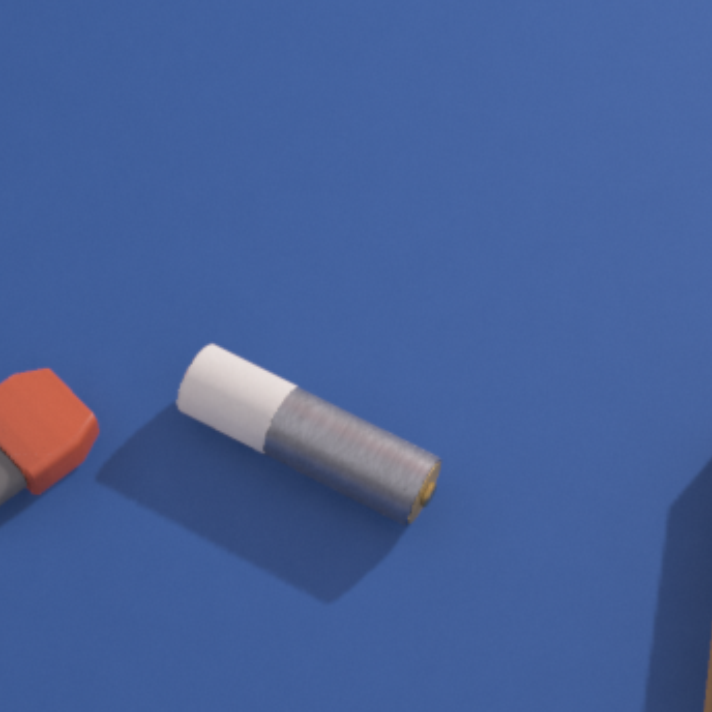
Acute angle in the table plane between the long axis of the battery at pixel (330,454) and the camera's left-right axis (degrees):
29 degrees
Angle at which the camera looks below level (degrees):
58 degrees
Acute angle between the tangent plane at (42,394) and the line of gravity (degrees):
81 degrees
